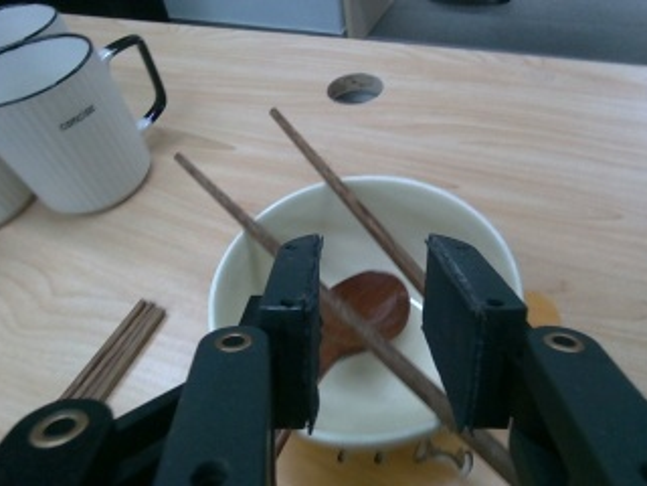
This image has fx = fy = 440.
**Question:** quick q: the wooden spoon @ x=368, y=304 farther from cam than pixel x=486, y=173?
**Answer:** No

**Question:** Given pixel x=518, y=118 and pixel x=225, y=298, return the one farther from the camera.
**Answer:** Given pixel x=518, y=118 and pixel x=225, y=298, the farther one from the lens is pixel x=518, y=118.

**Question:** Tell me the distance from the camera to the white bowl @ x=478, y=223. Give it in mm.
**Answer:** The depth at the white bowl @ x=478, y=223 is 183mm.

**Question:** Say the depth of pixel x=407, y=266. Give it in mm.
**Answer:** In camera coordinates, pixel x=407, y=266 has a depth of 220mm.

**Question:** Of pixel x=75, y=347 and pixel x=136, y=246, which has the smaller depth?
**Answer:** Of pixel x=75, y=347 and pixel x=136, y=246, nearest the camera position is pixel x=75, y=347.

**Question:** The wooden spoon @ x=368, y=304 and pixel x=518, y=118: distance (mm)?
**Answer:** Going straight from the wooden spoon @ x=368, y=304 to pixel x=518, y=118 covers 214mm.

